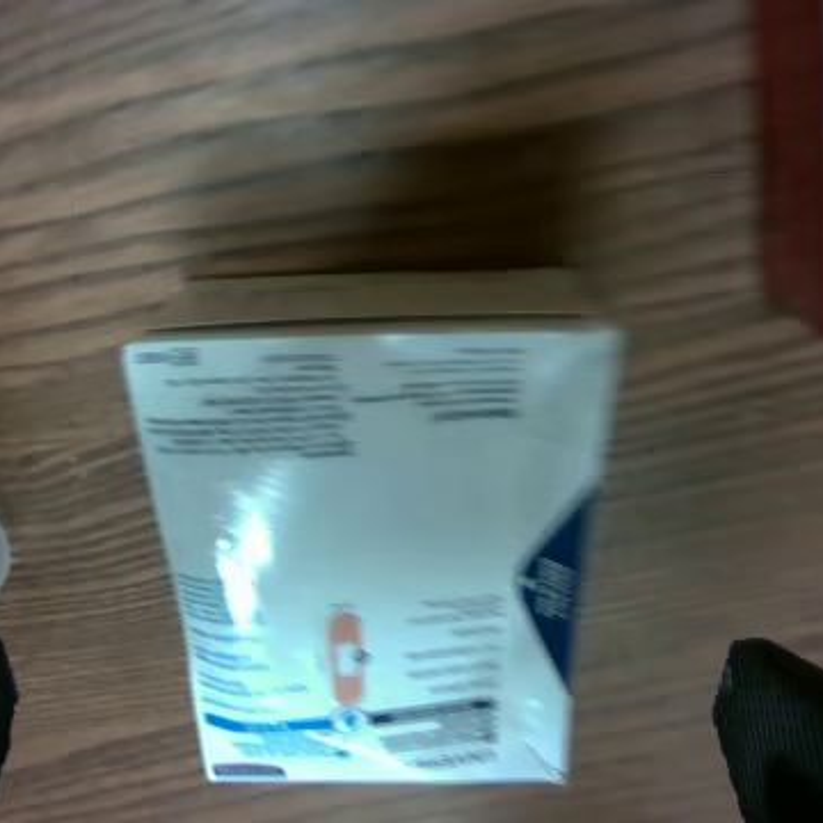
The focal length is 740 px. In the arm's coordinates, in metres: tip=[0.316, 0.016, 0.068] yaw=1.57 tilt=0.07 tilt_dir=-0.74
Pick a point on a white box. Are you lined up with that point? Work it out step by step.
White box: pixel (373, 446)
Where the gripper would land: (366, 496)
Offset right in the image ≈ 0.001 m
Offset up in the image ≈ 0.010 m
Image right, in the arm's axes = (cos(yaw), sin(yaw)) = (cos(1.57), sin(1.57)) = (0.001, 1.000)
Image up, in the arm's axes = (-sin(yaw), cos(yaw)) = (-1.000, 0.001)
Move = offset right * image right + offset up * image up = 0.001 * (0.001, 1.000) + 0.010 * (-1.000, 0.001) = (-0.010, 0.001) m
Goal = tip + move = (0.316, 0.016) + (-0.010, 0.001) = (0.306, 0.017) m
Length of the move = sqrt((-0.010)^2 + 0.001^2) = 0.010 m
Lined up (within 0.02 m)? 0.010 < 0.02, so yes
